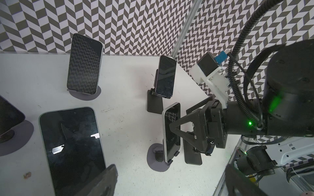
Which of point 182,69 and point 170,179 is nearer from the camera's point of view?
point 170,179

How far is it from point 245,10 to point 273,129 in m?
0.632

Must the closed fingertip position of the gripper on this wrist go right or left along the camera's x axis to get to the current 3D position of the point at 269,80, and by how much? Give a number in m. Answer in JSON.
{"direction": "right", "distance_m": 0.116}

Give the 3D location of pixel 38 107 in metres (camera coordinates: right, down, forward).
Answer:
(-0.347, 0.008, 0.299)

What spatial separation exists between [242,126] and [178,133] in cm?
10.9

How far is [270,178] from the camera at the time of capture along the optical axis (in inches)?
20.80

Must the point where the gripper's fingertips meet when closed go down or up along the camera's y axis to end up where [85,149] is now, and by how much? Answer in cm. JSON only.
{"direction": "down", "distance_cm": 2.9}

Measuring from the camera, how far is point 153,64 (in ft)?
2.280

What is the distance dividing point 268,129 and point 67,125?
0.328 metres

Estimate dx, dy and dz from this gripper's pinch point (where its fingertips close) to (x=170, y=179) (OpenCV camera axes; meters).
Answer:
(0.013, 0.164, 0.243)

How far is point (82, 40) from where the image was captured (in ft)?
1.018

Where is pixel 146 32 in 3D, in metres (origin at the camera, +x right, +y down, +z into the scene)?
(-0.108, -0.372, 0.603)

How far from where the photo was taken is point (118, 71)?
520 millimetres

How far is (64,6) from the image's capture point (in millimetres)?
367

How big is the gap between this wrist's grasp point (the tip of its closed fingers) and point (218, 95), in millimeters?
146

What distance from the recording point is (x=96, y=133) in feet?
0.723

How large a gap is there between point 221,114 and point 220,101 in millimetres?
23

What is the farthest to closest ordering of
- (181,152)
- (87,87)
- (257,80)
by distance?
(257,80)
(181,152)
(87,87)

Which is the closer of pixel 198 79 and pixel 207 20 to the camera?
pixel 198 79

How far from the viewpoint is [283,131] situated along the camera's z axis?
151 millimetres

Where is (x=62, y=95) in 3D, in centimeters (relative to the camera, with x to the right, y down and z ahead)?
(-32.5, -2.7, 34.5)

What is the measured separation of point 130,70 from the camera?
1.835 feet

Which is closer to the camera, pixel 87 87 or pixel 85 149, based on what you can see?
pixel 85 149

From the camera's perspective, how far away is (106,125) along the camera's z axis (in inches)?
13.79

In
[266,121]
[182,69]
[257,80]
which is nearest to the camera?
[266,121]

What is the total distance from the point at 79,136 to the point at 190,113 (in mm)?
211

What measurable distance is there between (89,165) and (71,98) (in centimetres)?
25.1
